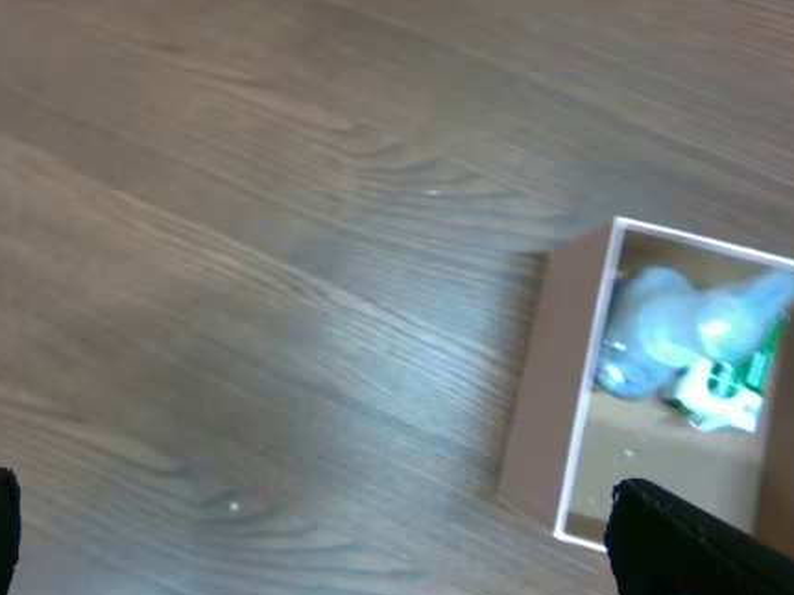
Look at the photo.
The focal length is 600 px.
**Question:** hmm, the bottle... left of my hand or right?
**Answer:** right

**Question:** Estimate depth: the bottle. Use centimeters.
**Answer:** 29.7 centimeters

